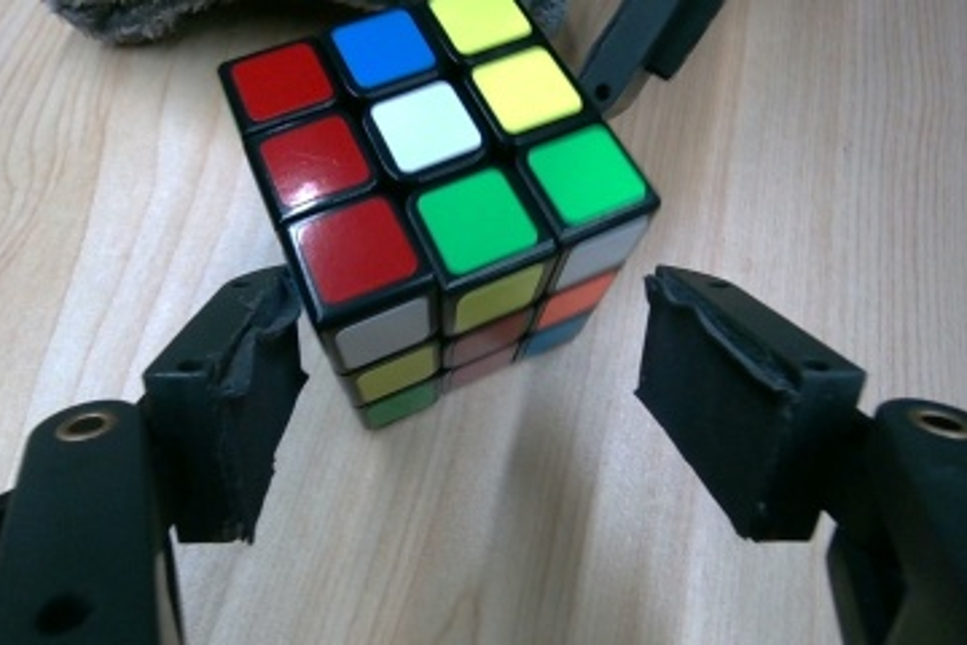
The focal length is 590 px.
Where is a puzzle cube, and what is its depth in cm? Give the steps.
Position in the image: (463, 200)
Edges: (286, 254), (592, 110)
Apparent size = √((592 - 286)² + (254 - 110)²) = 338 px
Physical size ≈ 5.0 cm
Distance from the camera = focal length · physical size / apparent size = 590 · 5.0 / 338 = 8.7 cm
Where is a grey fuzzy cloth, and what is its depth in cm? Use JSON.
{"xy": [122, 28], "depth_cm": 17.2}
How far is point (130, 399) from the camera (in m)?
0.14
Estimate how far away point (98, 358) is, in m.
0.14
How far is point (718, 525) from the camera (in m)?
0.12
